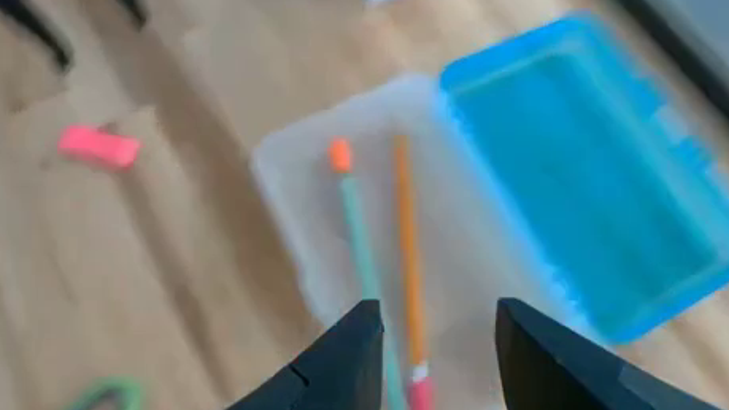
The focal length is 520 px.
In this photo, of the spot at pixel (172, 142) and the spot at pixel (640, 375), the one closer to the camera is the spot at pixel (640, 375).
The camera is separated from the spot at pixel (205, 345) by 0.321 metres.
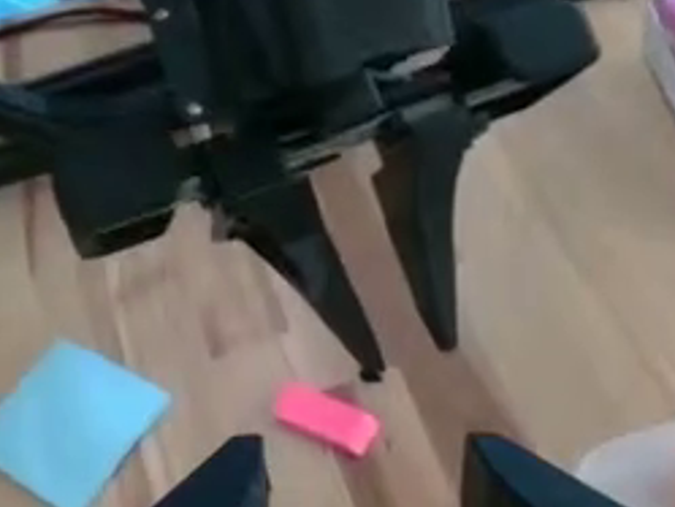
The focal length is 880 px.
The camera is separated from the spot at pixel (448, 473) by 0.397 metres.
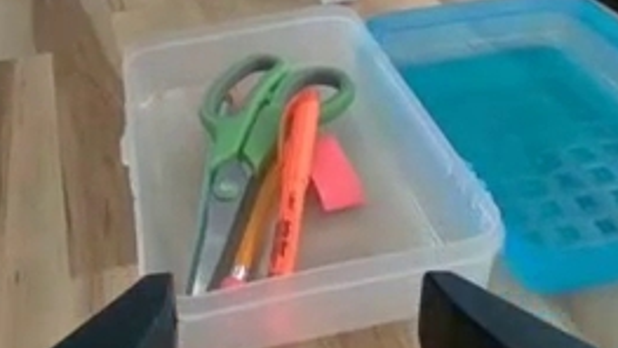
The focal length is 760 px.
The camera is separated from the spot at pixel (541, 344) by 0.084 metres.
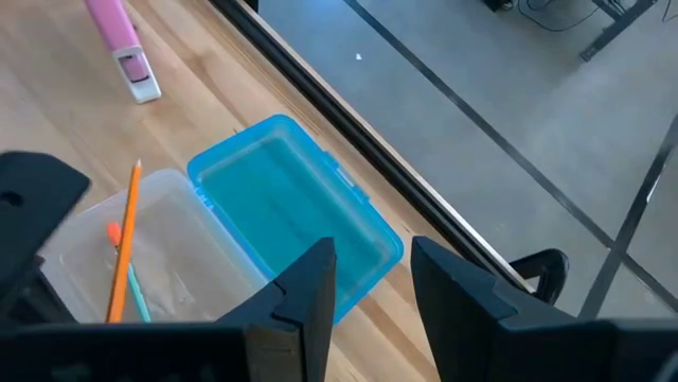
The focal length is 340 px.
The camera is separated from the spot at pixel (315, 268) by 0.082 metres.
